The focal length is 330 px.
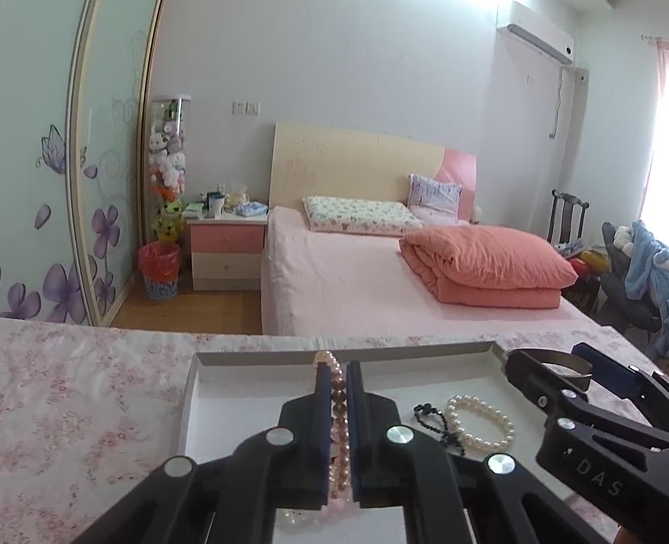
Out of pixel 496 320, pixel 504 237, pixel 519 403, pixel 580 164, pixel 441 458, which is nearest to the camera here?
pixel 441 458

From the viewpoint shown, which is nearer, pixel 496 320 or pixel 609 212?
pixel 496 320

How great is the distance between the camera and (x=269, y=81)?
1.823 meters

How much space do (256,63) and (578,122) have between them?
9.286ft

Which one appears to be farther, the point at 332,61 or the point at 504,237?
the point at 332,61

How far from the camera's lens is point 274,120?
1940mm

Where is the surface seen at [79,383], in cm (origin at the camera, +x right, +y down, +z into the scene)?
(-25.1, 10.5, 23.7)

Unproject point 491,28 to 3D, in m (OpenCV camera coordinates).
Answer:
(1.239, -1.987, 1.876)

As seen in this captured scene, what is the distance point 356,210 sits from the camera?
1901 mm

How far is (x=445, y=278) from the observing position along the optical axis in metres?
1.201

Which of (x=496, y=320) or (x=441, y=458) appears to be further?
(x=496, y=320)

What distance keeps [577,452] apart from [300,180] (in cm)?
210.2

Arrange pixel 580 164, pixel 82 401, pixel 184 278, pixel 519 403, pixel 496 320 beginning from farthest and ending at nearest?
pixel 580 164
pixel 184 278
pixel 496 320
pixel 519 403
pixel 82 401

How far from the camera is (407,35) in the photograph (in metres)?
1.837

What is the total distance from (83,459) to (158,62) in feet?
7.481

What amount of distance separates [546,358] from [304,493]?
194 mm

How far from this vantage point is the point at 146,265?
1647 millimetres

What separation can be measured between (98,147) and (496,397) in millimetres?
1757

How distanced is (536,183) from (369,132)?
65.93 inches

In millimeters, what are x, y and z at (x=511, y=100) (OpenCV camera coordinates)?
(1451, -1445, 2171)

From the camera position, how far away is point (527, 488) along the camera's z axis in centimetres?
5.1

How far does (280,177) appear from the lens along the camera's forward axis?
2019 mm

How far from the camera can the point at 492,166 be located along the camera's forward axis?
2.382m
